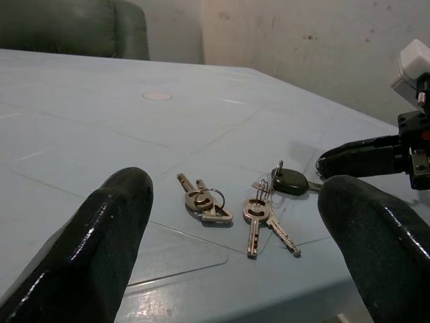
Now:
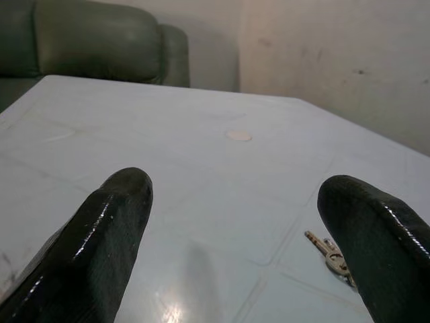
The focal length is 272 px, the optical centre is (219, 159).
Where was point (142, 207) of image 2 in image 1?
on the gripper
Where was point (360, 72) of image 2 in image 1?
[309, 37]
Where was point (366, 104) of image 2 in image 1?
[316, 70]
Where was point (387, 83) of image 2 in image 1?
[335, 47]
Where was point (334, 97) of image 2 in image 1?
[287, 65]
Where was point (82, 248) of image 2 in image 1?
on the gripper
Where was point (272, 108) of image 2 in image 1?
[215, 76]
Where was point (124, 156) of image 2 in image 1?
[10, 113]
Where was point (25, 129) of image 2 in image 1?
out of view
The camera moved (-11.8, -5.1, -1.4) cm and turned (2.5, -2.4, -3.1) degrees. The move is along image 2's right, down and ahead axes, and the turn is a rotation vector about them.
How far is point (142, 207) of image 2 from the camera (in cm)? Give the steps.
Match in image 1: it moves with the camera, so can't triangulate
Depth by eye ≈ 8.9 cm
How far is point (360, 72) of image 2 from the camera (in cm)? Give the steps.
Match in image 1: (309, 37)
Lens distortion: small
With the camera's turn undone = (309, 37) rotated by (-2.5, 2.4, 3.1) degrees = (326, 55)
Disparity in x = 326 - 360 = -34 px
Pixels from centre = 326 - 219 = 107 px
Depth = (focal length × move right - pixels from centre × move ahead) / disparity = (272 × (-11.8) - 107 × (-1.4)) / (-34) = (-3209.6 - (-149.8)) / (-34) = -3059.8 / (-34) = 90.0 cm
